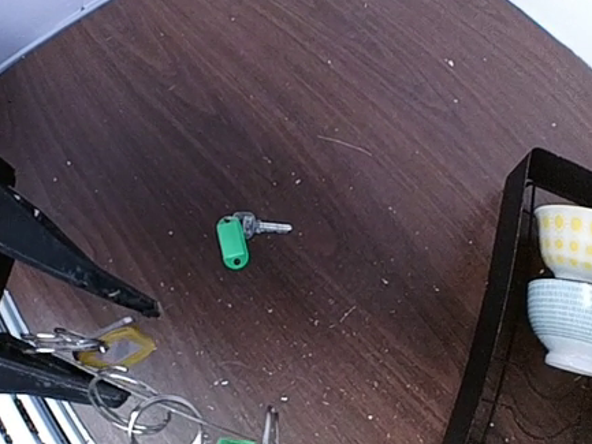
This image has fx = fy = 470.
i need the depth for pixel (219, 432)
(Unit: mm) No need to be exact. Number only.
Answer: 347
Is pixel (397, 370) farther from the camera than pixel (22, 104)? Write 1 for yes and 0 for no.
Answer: 0
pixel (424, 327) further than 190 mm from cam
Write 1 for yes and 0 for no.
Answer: 1
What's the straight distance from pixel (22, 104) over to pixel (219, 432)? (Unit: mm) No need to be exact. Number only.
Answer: 421
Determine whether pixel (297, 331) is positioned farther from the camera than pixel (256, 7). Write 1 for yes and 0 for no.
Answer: 0
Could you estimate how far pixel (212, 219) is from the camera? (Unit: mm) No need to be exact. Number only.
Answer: 417
